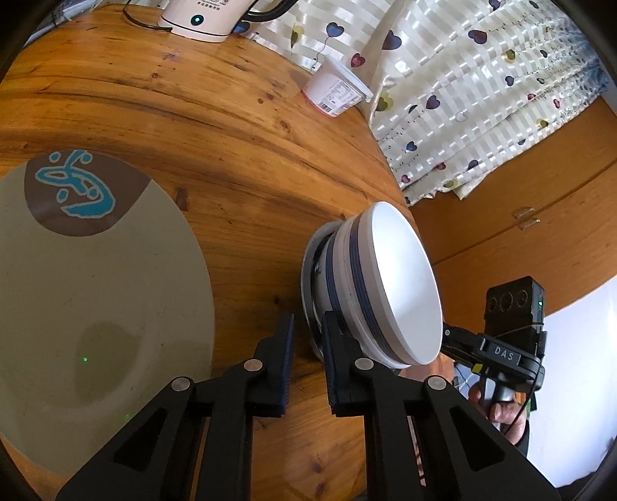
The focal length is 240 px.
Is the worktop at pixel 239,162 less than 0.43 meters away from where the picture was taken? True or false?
true

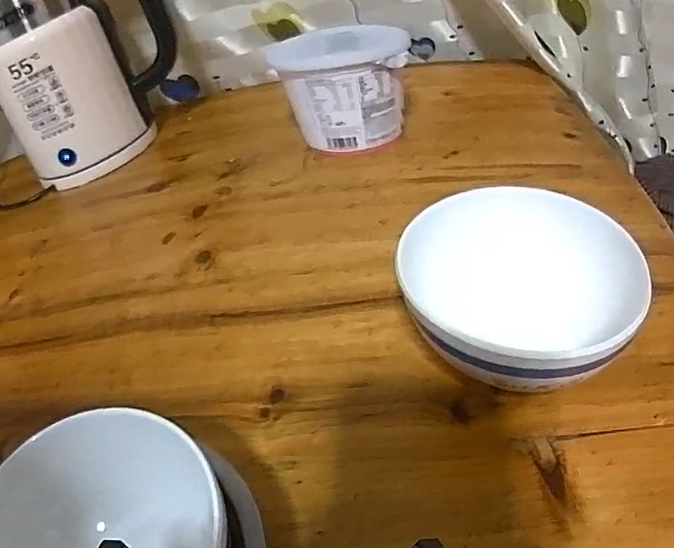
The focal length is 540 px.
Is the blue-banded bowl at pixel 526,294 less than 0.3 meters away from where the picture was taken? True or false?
true

